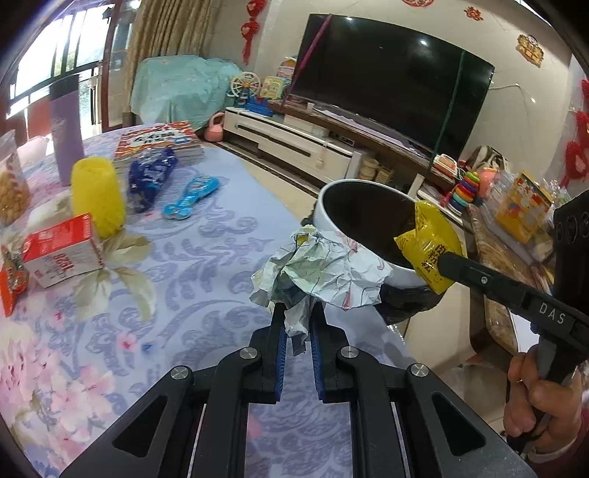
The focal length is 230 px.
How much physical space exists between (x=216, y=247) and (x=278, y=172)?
1301mm

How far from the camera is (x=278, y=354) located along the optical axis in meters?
0.080

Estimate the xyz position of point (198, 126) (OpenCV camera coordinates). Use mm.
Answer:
(-756, -968, 1436)

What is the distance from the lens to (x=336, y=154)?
1167 millimetres

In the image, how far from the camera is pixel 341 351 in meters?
0.075

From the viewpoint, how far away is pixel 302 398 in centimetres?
12.9

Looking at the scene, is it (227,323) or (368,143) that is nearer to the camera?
(227,323)

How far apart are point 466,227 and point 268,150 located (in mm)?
1257

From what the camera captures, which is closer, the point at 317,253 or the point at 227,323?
the point at 317,253

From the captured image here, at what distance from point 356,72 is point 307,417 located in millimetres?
1520

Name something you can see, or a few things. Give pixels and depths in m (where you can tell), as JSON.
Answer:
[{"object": "yellow cylinder", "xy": [98, 195]}, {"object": "blue plastic toy", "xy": [191, 197], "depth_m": 0.245}, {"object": "floral tablecloth", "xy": [184, 257], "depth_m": 0.187}, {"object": "bin", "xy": [326, 217], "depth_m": 0.246}, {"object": "purple bottle", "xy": [66, 129]}, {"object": "blue tissue pack", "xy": [147, 180], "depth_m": 0.209}]

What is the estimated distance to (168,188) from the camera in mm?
262

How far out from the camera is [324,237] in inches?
4.16

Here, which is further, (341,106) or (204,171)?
(341,106)

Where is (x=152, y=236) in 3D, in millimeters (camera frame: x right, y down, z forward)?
(-143, -16, 193)

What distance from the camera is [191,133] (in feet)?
1.168

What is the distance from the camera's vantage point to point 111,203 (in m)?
0.171

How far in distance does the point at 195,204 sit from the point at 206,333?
15.8cm
